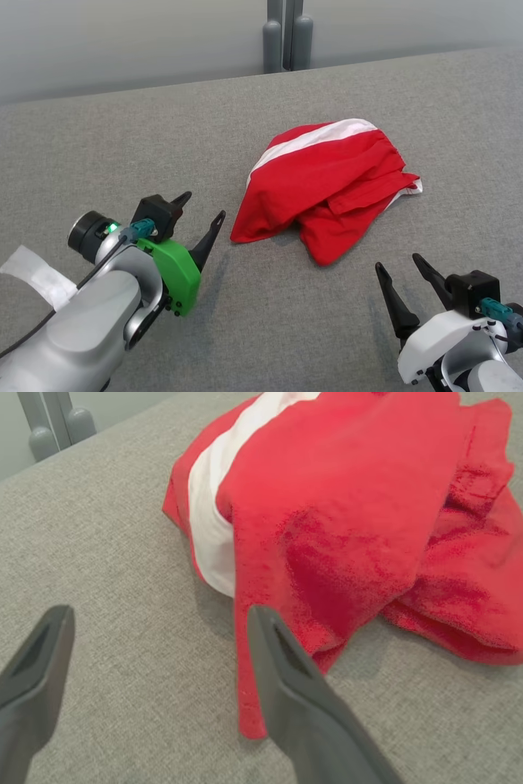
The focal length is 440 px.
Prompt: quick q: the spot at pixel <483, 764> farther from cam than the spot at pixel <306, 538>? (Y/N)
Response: Y

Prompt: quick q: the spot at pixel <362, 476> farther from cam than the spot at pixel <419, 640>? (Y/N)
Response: N

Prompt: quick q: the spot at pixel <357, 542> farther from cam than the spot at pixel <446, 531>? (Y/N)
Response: N

